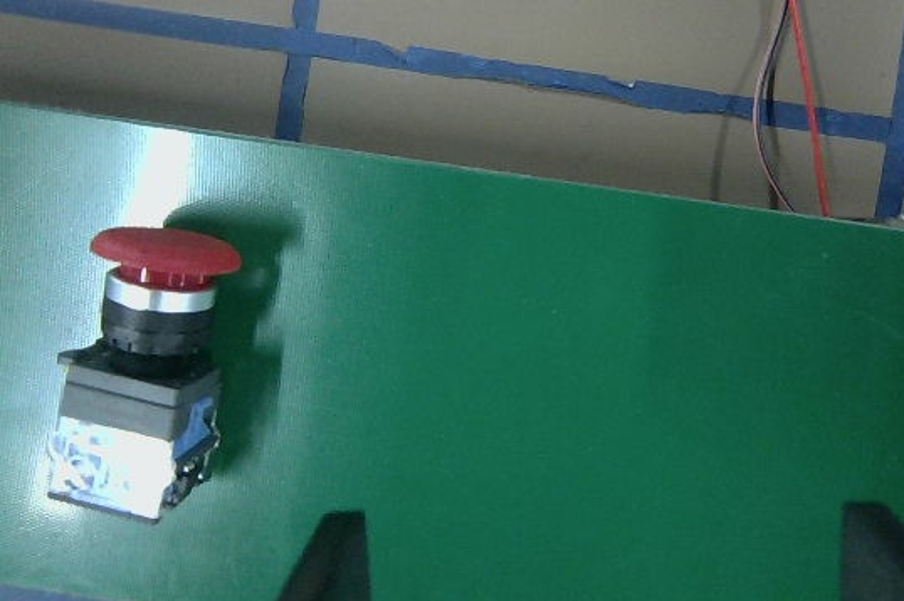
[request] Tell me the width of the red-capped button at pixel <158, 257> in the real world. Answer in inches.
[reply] 0.7in
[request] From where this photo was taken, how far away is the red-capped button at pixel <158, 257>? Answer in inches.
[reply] 8.4in
